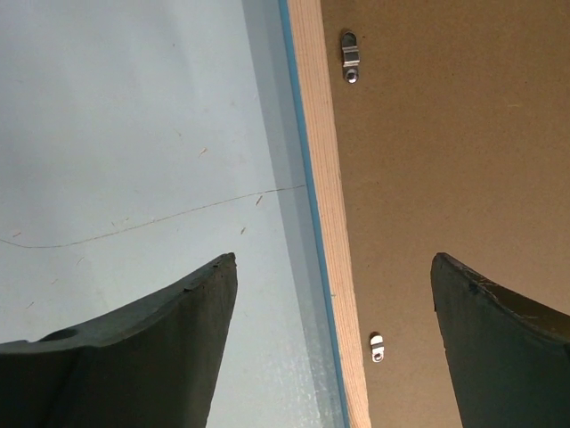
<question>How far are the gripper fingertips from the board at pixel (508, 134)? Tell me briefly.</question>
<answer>About 14.6 cm from the board at pixel (508, 134).</answer>
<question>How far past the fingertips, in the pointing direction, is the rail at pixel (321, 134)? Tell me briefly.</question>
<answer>Around 7.4 cm to go.</answer>
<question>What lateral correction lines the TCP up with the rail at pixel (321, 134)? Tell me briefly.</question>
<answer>It comes to 0.6 cm to the left.</answer>
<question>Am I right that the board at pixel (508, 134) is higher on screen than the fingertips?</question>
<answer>Yes.</answer>
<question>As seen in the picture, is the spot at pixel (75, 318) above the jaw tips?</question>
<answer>No.</answer>
